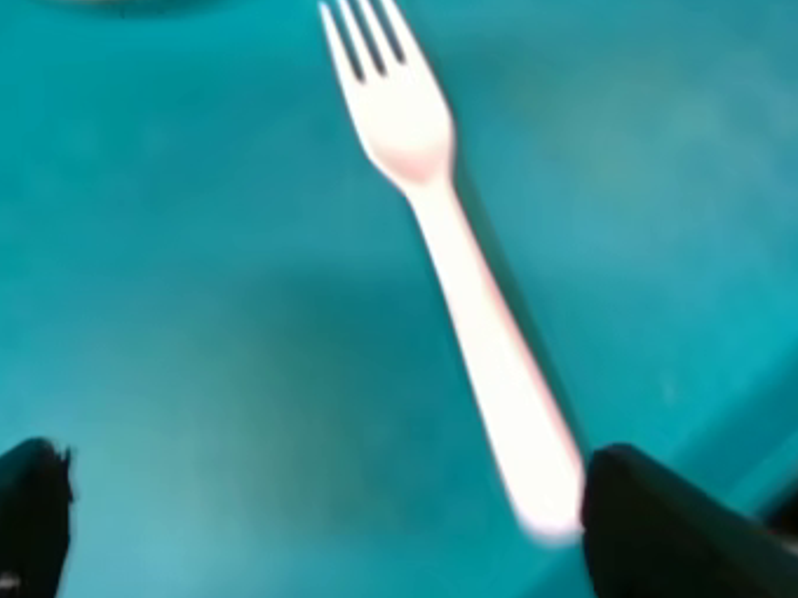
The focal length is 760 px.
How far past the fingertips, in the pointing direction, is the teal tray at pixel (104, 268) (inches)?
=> approximately 5.1in
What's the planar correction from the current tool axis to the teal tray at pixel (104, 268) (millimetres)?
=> 68mm left and 43mm down
